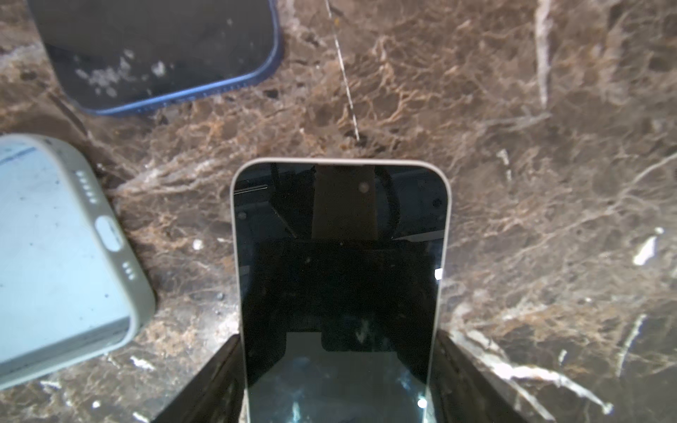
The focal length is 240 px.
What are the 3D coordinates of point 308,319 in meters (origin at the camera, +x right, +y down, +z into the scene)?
(-0.011, 0.039, 0.088)

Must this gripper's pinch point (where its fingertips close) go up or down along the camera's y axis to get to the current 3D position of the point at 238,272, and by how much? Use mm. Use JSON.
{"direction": "up", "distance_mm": 28}

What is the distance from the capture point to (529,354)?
97mm

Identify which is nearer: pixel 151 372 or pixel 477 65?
pixel 477 65

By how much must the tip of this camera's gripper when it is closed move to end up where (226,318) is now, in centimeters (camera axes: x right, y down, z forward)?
(-4.4, -1.0, 0.0)

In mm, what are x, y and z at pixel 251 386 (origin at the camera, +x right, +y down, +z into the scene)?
(-34, 65, 93)

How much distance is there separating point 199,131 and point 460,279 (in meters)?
0.109

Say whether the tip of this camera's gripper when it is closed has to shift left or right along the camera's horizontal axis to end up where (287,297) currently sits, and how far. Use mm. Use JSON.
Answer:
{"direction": "left", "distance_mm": 18}

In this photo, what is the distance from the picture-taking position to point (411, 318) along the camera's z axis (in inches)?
3.52

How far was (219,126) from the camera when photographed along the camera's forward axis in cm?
8.2

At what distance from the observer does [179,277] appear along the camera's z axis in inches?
3.62

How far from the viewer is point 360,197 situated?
0.083 m

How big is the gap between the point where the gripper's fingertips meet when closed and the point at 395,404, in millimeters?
33

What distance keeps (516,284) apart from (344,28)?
10.7cm

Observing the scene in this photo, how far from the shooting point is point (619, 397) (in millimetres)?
101

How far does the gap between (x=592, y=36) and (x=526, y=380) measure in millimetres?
122

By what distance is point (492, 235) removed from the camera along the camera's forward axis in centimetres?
8.9

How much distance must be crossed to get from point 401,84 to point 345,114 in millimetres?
21

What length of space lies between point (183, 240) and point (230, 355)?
0.139ft

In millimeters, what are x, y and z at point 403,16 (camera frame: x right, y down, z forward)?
(21, -58, 76)

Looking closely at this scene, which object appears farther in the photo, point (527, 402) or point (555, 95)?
point (527, 402)

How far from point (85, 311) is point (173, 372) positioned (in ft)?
0.134

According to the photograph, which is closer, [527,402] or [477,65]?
[477,65]

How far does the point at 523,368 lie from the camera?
9.9 centimetres

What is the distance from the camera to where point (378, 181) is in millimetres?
83
